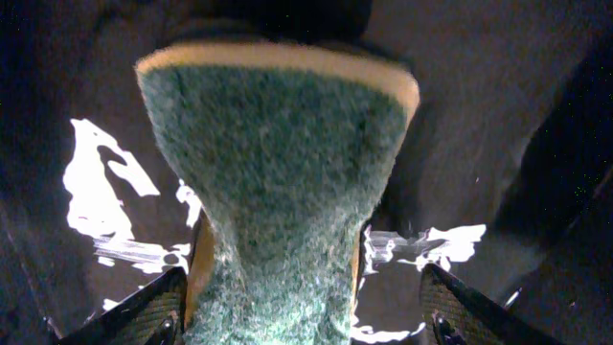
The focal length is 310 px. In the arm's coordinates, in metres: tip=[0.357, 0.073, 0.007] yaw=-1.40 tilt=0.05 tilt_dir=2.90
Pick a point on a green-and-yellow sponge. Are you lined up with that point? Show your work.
Green-and-yellow sponge: pixel (279, 163)
Where the gripper would land: (304, 283)
Gap right in the picture ≈ -0.004 m
Gap up in the picture ≈ 0.049 m
Picture right, in the arm's axes = (cos(yaw), sin(yaw)) = (cos(-1.40), sin(-1.40)) = (0.170, -0.985)
Picture up, in the arm's axes = (-sin(yaw), cos(yaw)) = (0.985, 0.170)
Move = gap right * picture right + gap up * picture up = -0.004 * (0.170, -0.985) + 0.049 * (0.985, 0.170) = (0.048, 0.012) m
Target = tip + move = (0.357, 0.073) + (0.048, 0.012) = (0.405, 0.085) m
Distance to move = sqrt(0.048^2 + 0.012^2) = 0.049 m
Lined up (within 0.02 m)? 0.049 >= 0.02, so no
